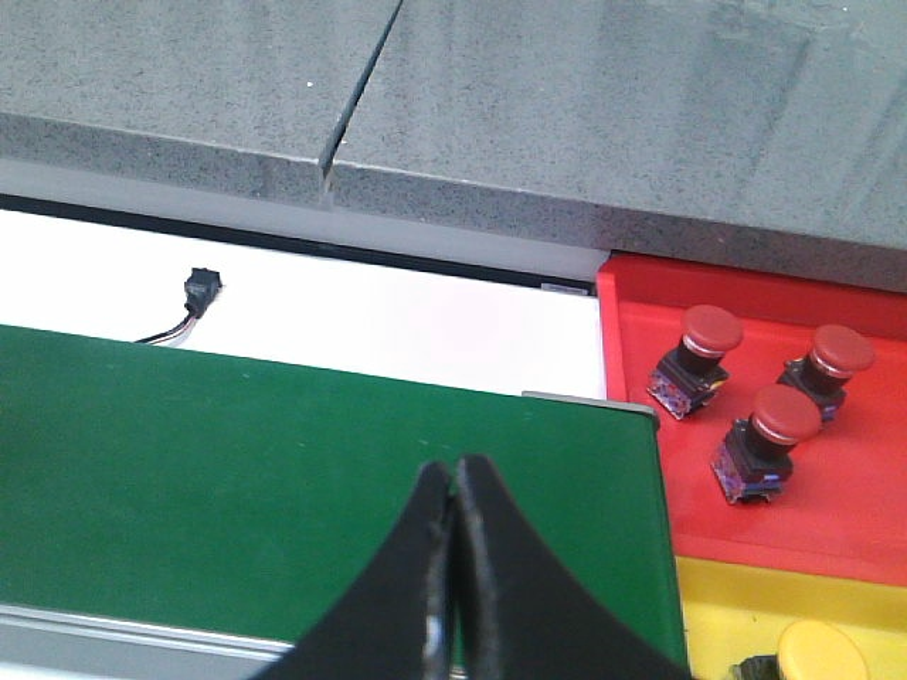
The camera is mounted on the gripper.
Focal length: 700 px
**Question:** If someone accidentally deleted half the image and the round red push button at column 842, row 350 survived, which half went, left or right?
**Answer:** left

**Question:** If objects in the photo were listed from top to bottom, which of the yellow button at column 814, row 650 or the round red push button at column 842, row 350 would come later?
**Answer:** the yellow button

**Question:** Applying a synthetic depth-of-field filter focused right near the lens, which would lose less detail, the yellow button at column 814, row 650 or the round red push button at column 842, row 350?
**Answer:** the yellow button

